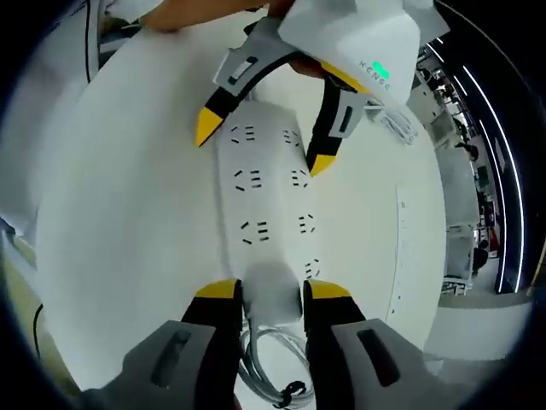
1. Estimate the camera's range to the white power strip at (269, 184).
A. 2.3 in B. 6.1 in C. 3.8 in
B.
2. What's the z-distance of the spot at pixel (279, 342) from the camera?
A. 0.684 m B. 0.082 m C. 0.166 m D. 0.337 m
C.
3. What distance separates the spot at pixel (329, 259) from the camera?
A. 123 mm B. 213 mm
B.
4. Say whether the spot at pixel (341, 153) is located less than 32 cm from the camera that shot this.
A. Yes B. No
A.
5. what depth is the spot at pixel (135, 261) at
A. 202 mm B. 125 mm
B.
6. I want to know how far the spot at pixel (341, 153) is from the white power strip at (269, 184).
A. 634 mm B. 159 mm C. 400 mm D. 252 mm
B.
